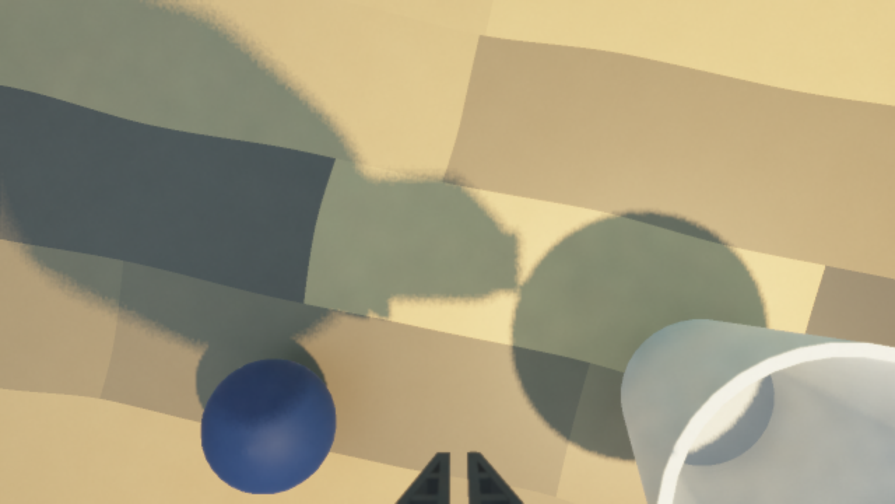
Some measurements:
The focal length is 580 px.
the point at (x=841, y=63) in-plane gripper correction ... right 5 inches / up 4 inches
end-effector offset to the point at (x=77, y=30) ... left 5 inches / up 5 inches / forward 3 inches
range to the cup at (x=769, y=424) ... 8 inches
Image-frame vertical shift to point the fingers at the point at (x=810, y=207) ... up
depth of the ball at (x=267, y=426) ... 7 inches
TCP lateral offset to the ball at (x=267, y=426) ... left 2 inches
